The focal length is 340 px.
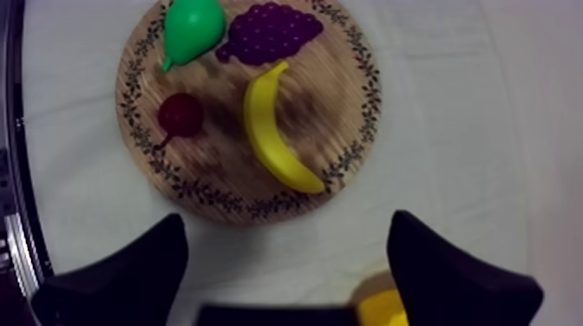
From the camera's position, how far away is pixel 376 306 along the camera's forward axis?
0.35m

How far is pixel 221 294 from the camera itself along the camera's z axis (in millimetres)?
353

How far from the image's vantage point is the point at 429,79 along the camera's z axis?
0.42 m

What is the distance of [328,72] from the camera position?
1.264ft

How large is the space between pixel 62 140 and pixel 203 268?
218 millimetres

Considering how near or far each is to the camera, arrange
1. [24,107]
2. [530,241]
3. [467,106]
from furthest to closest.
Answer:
[530,241] → [467,106] → [24,107]

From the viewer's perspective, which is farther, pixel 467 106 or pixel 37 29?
pixel 467 106

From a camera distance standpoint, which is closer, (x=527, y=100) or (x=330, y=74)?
(x=330, y=74)

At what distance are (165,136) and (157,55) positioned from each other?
0.09 m

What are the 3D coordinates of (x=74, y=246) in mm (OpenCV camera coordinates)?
(-258, 94, 312)

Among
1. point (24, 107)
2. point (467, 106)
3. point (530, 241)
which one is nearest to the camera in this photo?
point (24, 107)

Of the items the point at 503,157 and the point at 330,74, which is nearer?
the point at 330,74

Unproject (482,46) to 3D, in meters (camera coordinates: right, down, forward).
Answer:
(0.284, -0.184, 0.449)

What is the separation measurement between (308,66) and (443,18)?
23.1 centimetres

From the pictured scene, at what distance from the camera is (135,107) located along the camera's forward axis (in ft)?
1.07

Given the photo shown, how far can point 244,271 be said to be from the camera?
1.180 ft

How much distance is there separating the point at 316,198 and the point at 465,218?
0.750 ft

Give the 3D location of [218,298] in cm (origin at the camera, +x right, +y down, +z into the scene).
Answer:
(-9.4, 15.2, 35.2)

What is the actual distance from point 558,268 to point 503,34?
1.304 feet

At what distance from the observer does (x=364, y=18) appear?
401 millimetres

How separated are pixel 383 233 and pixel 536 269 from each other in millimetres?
334

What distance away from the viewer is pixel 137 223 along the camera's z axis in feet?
1.09

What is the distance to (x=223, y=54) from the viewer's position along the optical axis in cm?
33.5
